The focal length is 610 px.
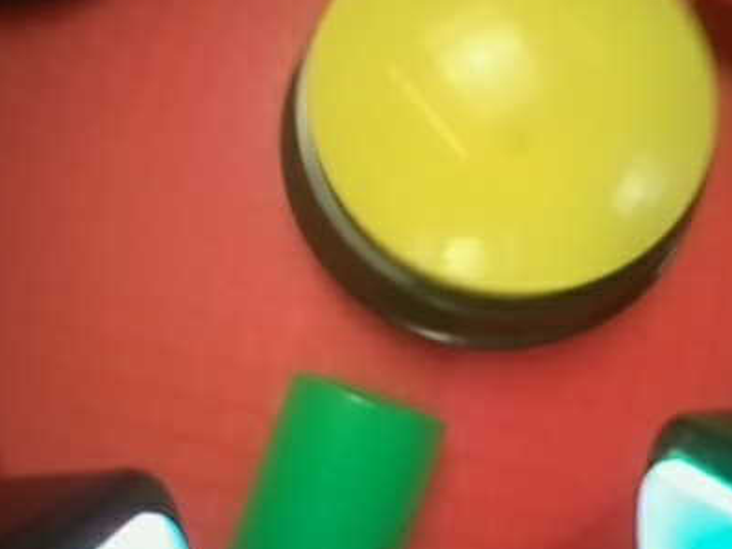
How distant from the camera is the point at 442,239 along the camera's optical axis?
3.87 inches

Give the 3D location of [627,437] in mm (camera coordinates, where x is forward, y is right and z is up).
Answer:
(124, 55, -35)

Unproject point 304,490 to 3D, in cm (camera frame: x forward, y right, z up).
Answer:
(10.1, -1.1, -3.6)

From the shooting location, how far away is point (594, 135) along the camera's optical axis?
98mm

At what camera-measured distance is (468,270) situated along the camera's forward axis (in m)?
0.098

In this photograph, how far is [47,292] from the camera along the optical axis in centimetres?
13.8

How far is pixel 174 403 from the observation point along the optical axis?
0.433ft

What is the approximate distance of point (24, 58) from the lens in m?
0.148

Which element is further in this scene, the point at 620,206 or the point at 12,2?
the point at 12,2

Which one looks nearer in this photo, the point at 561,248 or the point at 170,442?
the point at 561,248

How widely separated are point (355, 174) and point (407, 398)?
0.169 feet

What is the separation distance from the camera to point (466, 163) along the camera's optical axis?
0.099 meters

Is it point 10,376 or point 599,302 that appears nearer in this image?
point 599,302

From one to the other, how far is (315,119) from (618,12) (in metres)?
0.055

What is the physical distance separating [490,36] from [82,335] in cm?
10.4

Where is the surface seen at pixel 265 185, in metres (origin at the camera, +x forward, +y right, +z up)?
(0.138, -0.023, 0.020)

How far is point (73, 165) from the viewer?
142 mm

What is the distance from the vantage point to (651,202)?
0.098 meters

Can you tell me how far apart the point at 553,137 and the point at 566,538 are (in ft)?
0.267

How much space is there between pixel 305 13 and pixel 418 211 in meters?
0.071
